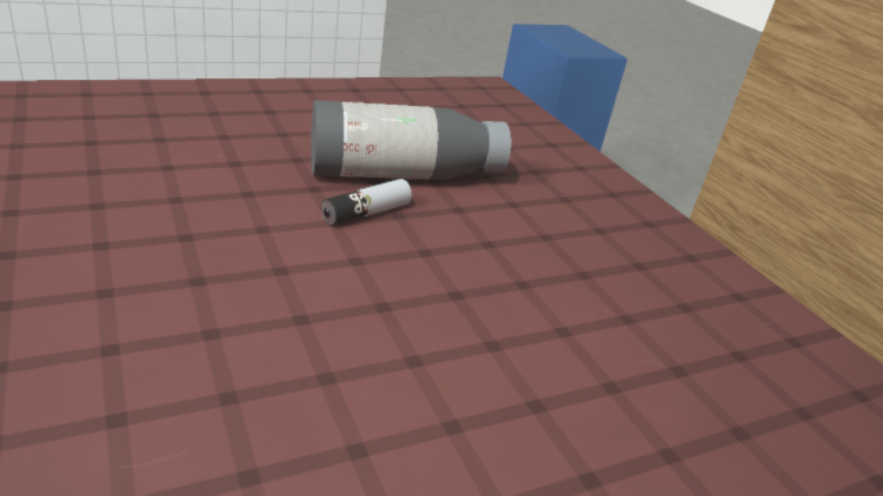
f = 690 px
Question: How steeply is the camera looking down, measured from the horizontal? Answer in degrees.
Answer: Approximately 32°

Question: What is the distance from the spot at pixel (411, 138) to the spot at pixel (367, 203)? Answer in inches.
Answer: Approximately 2.0 inches

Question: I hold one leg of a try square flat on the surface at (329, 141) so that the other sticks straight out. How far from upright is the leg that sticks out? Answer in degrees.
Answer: Approximately 69°

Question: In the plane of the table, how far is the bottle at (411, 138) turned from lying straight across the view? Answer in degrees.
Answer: Approximately 12°

